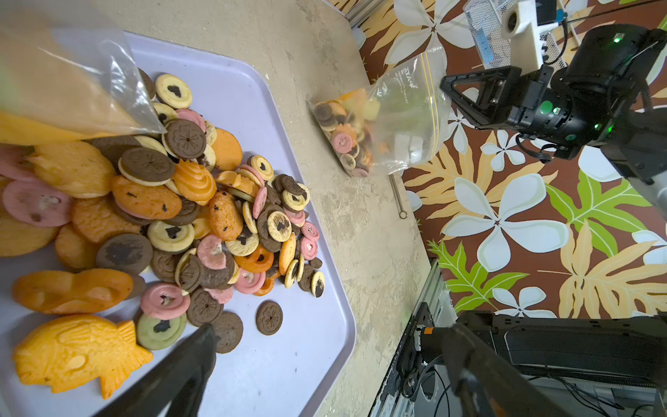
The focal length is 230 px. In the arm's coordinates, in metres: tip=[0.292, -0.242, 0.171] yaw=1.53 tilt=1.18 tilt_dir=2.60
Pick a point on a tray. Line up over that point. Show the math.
Tray: pixel (276, 375)
Going straight down, the gripper lands at: (183, 336)
Error right in the image ≈ 0.096 m
Error up in the image ≈ -0.033 m
Image right, in the arm's axes = (cos(yaw), sin(yaw)) = (cos(1.53), sin(1.53)) = (0.041, 0.999)
Image up, in the arm's axes = (-sin(yaw), cos(yaw)) = (-0.999, 0.041)
Move = error right × image right + error up × image up = 0.096 × (0.041, 0.999) + (-0.033) × (-0.999, 0.041) = (0.037, 0.095) m
Target = tip + move = (0.292, -0.242) + (0.037, 0.095) = (0.329, -0.147) m
Distance to move = √(0.037² + 0.095²) = 0.102 m
Already lined up (within 0.02 m)? 0.102 ≥ 0.02, so no
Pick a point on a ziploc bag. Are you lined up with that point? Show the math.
Ziploc bag: pixel (369, 112)
Going straight down, the gripper lands at: (183, 336)
Error right in the image ≈ 0.156 m
Error up in the image ≈ 0.292 m
Image right, in the arm's axes = (cos(yaw), sin(yaw)) = (cos(1.53), sin(1.53)) = (0.041, 0.999)
Image up, in the arm's axes = (-sin(yaw), cos(yaw)) = (-0.999, 0.041)
Move = error right × image right + error up × image up = 0.156 × (0.041, 0.999) + 0.292 × (-0.999, 0.041) = (-0.285, 0.168) m
Target = tip + move = (0.292, -0.242) + (-0.285, 0.168) = (0.007, -0.074) m
Distance to move = √((-0.285)² + 0.168²) = 0.331 m
Lined up (within 0.02 m)? 0.331 ≥ 0.02, so no
